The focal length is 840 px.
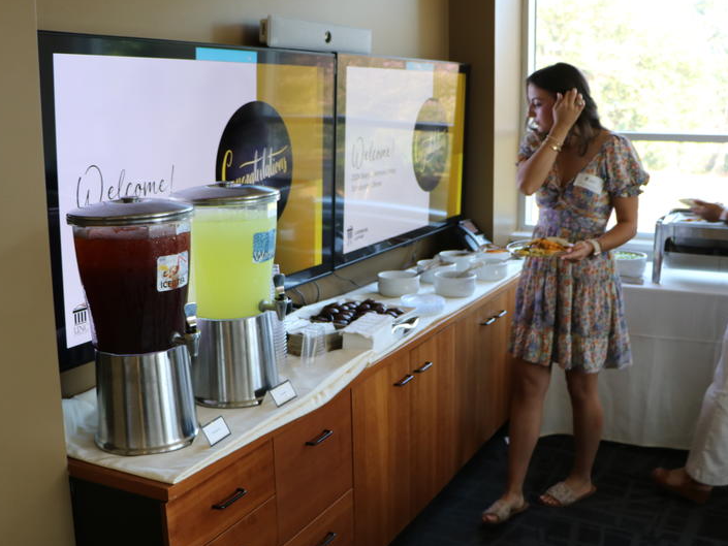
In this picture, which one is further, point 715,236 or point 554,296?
point 715,236

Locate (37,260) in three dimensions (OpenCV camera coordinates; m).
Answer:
(-0.58, -0.02, 1.46)

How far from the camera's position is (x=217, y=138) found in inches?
83.8

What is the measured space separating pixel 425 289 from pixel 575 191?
72 cm

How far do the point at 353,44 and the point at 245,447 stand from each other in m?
1.57

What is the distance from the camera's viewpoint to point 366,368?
2.21m

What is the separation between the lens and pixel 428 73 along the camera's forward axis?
333 cm

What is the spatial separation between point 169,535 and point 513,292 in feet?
7.13

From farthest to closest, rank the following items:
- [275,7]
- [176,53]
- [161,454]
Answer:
[275,7] > [176,53] > [161,454]

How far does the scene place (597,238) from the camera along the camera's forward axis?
2594mm

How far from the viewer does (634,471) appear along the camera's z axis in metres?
3.15

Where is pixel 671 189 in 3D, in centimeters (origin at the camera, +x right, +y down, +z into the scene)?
(146, -40, 400)

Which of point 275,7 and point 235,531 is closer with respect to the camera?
point 235,531

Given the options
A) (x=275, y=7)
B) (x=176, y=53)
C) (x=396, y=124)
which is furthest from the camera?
(x=396, y=124)

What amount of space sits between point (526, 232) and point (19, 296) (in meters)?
3.13

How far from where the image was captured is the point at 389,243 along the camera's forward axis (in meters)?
3.18

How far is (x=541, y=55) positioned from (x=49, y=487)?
10.9 ft

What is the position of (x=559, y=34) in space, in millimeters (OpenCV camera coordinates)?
(950, -1162, 4077)

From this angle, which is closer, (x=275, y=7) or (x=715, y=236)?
(x=275, y=7)

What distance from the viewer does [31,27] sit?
1.40m

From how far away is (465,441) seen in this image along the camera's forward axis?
9.80ft

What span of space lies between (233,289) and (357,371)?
497 mm

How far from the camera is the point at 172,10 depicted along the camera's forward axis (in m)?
2.08
